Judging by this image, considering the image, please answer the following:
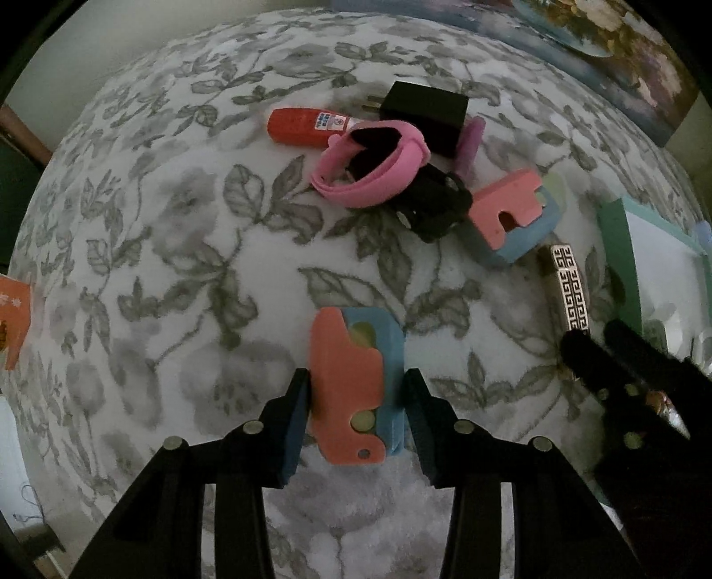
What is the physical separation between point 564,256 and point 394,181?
0.108 meters

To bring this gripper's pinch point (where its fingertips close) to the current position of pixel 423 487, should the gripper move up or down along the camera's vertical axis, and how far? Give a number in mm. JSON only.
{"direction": "down", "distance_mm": 61}

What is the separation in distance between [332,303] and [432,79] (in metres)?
0.195

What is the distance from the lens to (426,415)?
0.085 meters

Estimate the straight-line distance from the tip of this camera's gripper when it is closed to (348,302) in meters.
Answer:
0.037

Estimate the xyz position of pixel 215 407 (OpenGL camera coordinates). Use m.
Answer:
(-0.076, -0.055, -0.128)

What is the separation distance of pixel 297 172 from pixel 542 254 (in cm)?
15.6

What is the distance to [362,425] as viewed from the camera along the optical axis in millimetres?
106

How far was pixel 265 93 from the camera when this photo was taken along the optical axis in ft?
0.542

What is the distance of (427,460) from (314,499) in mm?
82

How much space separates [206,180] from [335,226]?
99 millimetres

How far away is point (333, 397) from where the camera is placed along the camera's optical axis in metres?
0.107

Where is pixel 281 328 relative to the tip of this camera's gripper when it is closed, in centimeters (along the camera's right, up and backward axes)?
(-3.7, 2.4, -0.4)

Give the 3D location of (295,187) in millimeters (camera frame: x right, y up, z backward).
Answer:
(-35, 70, -148)

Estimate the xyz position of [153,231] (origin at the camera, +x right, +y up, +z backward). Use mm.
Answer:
(-139, 51, -146)

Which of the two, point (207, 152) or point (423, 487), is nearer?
point (423, 487)

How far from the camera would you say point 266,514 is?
0.116m

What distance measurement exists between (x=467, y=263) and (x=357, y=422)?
9.8 cm

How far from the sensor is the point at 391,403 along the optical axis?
0.109 metres

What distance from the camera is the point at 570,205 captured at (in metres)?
0.144

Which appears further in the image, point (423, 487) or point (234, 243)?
point (234, 243)

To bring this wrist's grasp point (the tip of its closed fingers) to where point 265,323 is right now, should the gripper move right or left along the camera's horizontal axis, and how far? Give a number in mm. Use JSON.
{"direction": "left", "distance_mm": 45}

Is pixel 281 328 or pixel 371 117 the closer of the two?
pixel 281 328

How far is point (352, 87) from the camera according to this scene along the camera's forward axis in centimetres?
15.5

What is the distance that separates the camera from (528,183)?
126 mm
